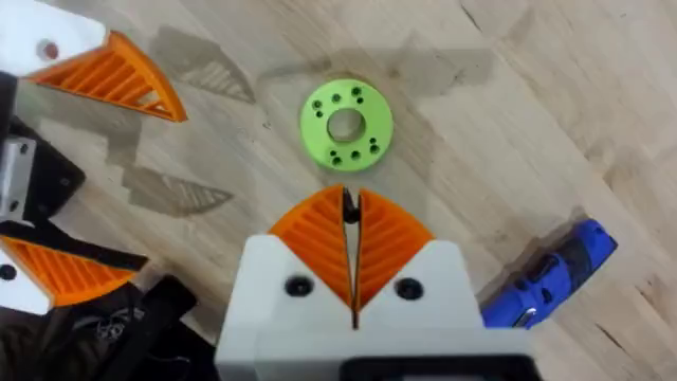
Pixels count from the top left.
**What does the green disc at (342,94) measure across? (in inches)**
Roughly 3.4in.

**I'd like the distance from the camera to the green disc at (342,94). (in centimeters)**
Roughly 35.9cm.

